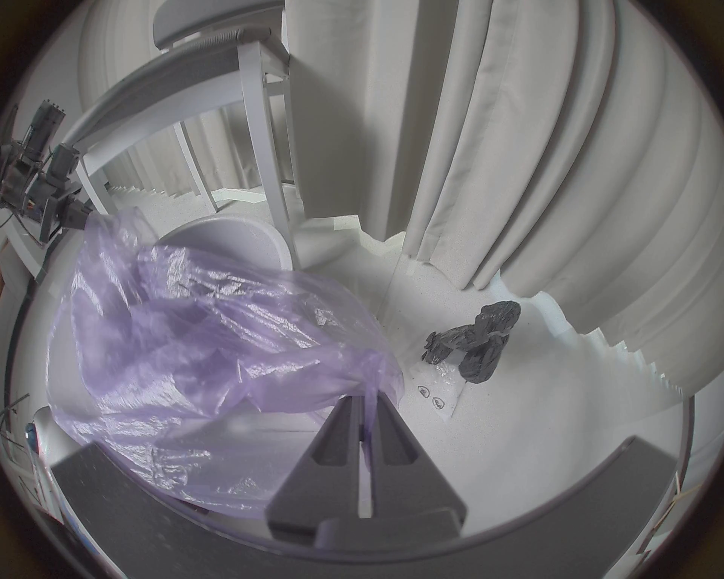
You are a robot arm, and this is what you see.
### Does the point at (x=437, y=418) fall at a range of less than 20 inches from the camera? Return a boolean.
True

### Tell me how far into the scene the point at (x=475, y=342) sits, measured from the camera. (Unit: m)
~0.232 meters

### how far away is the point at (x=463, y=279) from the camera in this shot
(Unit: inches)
~15.5 inches

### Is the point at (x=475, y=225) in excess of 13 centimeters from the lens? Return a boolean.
True

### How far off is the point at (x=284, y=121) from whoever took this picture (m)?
~0.466 meters

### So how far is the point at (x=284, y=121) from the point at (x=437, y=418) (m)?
~0.862 meters

